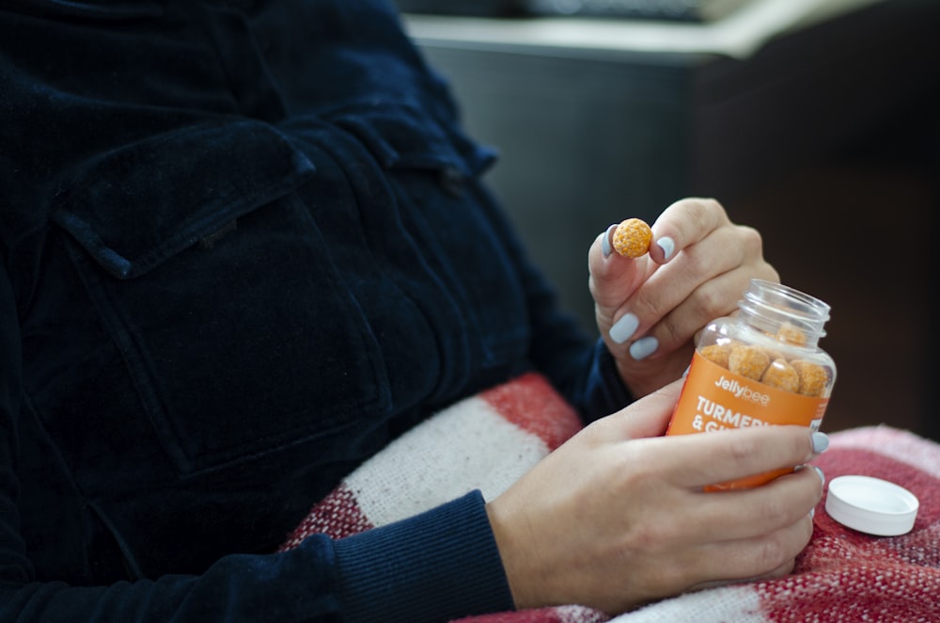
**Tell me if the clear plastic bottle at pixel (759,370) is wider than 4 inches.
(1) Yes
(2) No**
2

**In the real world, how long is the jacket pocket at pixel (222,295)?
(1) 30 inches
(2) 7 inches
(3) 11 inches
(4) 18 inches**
2

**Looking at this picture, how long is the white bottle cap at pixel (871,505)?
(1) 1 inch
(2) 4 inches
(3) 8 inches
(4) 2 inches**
4

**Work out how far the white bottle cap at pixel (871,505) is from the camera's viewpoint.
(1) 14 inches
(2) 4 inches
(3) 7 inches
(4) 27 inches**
4

